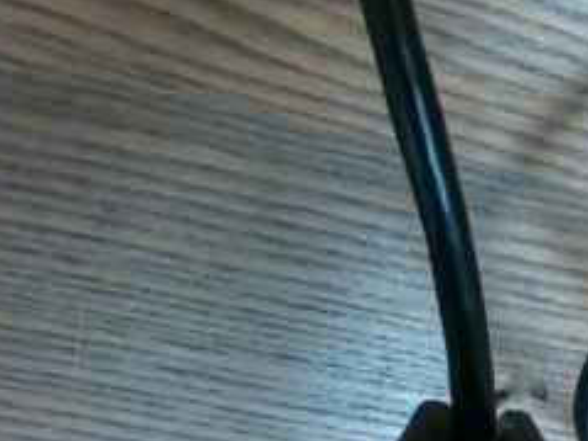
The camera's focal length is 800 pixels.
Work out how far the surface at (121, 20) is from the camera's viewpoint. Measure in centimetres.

13.7

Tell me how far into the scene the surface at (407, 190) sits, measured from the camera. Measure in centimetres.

14.4

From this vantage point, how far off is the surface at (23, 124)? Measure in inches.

5.8

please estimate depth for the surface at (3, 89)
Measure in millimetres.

144

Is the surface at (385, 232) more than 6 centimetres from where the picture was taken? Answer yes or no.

yes

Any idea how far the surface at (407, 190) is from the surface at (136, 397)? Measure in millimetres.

67

